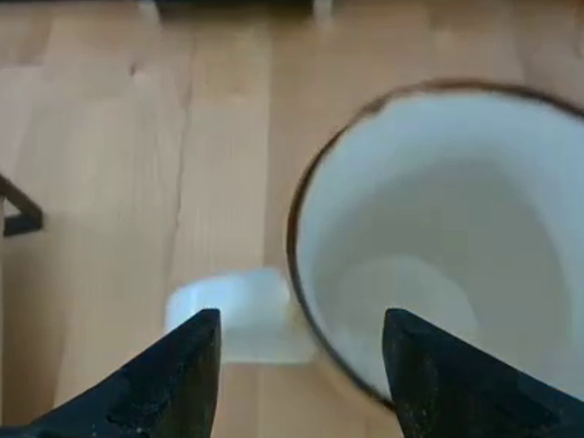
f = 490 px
Horizontal move in the image needed to bring the handle near [261, 319] to the cream mug near [539, 226]: right.
The answer for where the cream mug near [539, 226] is vertically in the image relative to the handle near [261, 319] is up.
